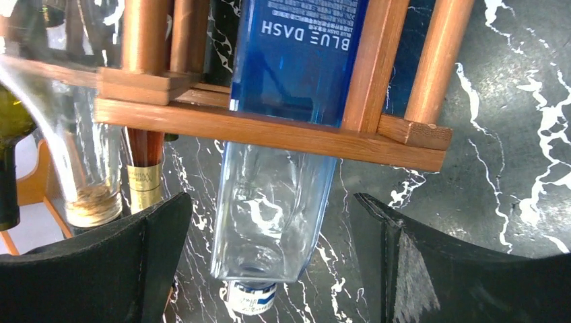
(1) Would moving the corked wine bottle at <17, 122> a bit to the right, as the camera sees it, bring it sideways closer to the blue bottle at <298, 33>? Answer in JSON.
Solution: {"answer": "yes"}
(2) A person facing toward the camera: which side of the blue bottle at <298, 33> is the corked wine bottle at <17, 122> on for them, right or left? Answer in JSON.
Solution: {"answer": "right"}
